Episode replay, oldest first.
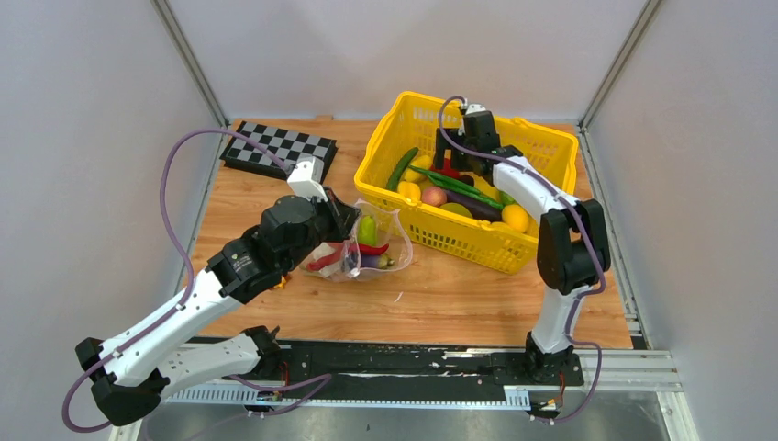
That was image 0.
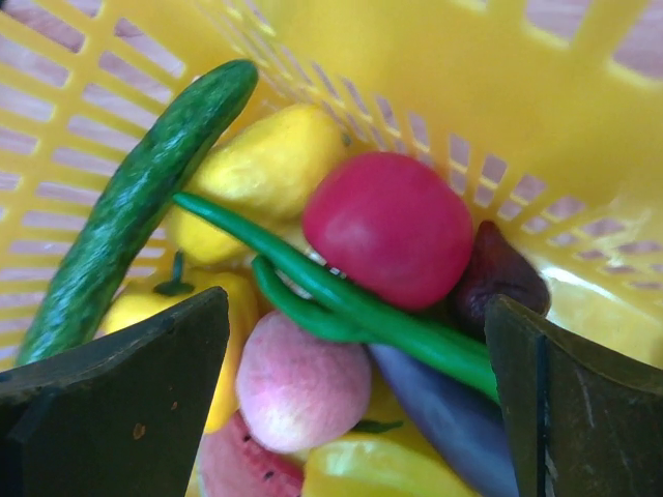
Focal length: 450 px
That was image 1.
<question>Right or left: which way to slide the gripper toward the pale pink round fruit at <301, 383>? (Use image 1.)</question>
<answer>Left, as far as I can tell.</answer>
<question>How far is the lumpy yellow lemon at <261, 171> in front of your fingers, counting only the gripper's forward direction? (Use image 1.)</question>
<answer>0.089 metres forward.</answer>
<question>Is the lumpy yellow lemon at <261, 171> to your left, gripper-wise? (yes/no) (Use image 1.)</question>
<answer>Yes.</answer>
